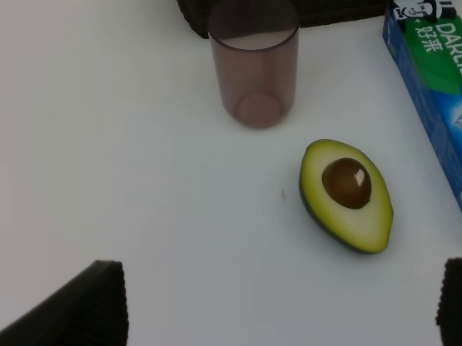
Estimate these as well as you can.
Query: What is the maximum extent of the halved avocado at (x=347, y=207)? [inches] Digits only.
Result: 3.4
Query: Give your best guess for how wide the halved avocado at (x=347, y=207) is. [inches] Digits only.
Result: 2.3
